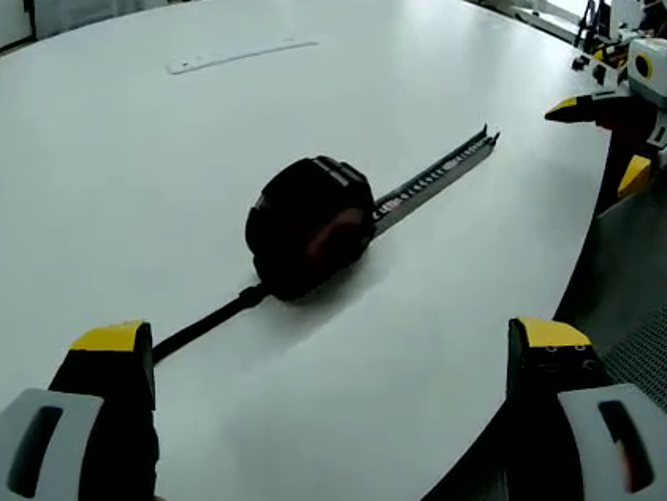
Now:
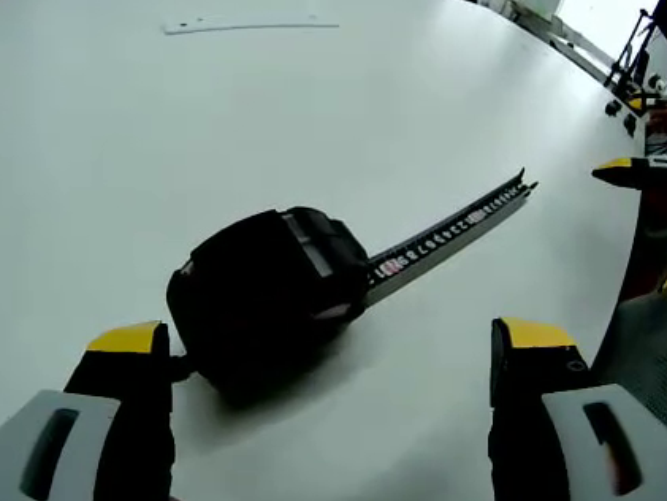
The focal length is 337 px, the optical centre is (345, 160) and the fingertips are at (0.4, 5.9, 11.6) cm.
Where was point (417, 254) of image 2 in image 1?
[408, 195]
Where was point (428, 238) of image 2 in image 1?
[415, 183]
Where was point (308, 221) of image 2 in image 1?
[326, 161]
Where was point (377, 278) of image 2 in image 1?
[381, 213]
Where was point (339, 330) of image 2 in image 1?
[362, 251]
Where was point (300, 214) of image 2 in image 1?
[321, 159]
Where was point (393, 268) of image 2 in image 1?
[392, 206]
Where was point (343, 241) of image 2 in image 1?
[349, 170]
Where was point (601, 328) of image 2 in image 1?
[578, 240]
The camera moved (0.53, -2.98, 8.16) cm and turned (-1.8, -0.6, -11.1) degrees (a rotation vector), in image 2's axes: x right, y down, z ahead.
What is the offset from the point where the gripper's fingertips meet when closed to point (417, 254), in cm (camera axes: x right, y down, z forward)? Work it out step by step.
Match in image 1: (408, 195)
Lens distortion: small
Without the rotation = (408, 195) rotated by (1.8, 0.6, 11.1) degrees = (405, 196)
Parallax in y = 196 - 254 = -58 px
Pixels from centre = 196 - 160 = 36 px
Depth = (focal length * move down - pixels from centre * move ahead) / parallax = (337 * (-2.98) - 36 * 8.16) / (-58) = (-1004.26 - 293.76) / (-58) = -1298.02 / (-58) = 22.4 cm
Right of the camera ≈ 5.0 cm
Down from the camera ≈ 6.5 cm
From the fingertips = (right, down, depth) - fingertips = (5.0, 6.5, 22.4) - (0.4, 5.9, 11.6) = (4.6, 0.6, 10.8) cm
Between the fingers? no
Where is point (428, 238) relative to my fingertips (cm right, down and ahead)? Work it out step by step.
Match in image 1: (415, 183)
Lens distortion: small
Without the rotation = (415, 183) rotated by (1.8, 0.6, 11.1) degrees = (414, 186)
Parallax in y = 186 - 238 = -52 px
Pixels from centre = 186 - 160 = 26 px
Depth = (focal length * move down - pixels from centre * move ahead) / parallax = (337 * (-2.98) - 26 * 8.16) / (-52) = (-1004.26 - 212.16) / (-52) = -1216.42 / (-52) = 23.4 cm
Right of the camera ≈ 6.0 cm
Down from the camera ≈ 5.6 cm
From the fingertips = (right, down, depth) - fingertips = (6.0, 5.6, 23.4) - (0.4, 5.9, 11.6) = (5.6, -0.3, 11.8) cm
Between the fingers? no
